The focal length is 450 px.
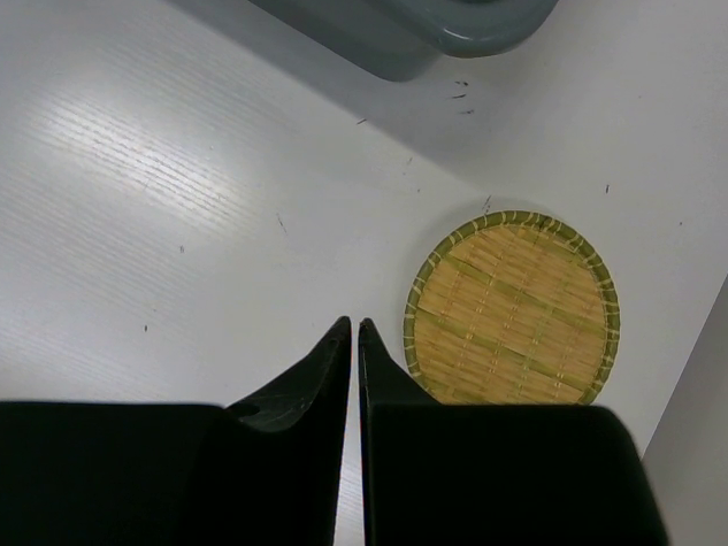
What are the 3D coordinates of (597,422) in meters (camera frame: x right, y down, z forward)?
(0.018, 0.011, 0.034)

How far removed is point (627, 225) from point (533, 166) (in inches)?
3.94

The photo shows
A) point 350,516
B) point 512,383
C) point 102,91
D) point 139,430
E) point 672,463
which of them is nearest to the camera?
point 139,430

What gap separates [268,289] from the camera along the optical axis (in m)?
0.33

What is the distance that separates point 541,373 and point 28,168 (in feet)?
1.30

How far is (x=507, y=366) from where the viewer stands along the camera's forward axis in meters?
0.35

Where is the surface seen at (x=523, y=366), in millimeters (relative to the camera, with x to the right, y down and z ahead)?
(126, 73, 352)

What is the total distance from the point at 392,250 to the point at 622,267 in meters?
0.20

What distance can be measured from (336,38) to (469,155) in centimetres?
13.1

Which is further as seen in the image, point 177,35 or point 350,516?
point 177,35

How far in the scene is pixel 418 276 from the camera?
32.5cm

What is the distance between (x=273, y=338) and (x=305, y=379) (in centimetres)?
24.6

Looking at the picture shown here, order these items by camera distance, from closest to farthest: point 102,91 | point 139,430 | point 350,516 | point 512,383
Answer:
point 139,430, point 350,516, point 102,91, point 512,383

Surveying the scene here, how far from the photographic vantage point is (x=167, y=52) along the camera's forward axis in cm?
31.4

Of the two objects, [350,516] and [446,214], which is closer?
[350,516]

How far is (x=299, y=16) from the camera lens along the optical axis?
304mm

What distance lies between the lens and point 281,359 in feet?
1.09

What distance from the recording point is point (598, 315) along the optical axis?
1.164 feet

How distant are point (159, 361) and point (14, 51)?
22.7cm

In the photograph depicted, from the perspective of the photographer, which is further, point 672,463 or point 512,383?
point 672,463

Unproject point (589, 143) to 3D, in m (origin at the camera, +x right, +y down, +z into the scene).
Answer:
(0.187, -0.108, 0.368)

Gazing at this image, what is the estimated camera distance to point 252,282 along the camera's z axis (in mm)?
328

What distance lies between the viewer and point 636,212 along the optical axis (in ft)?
1.24
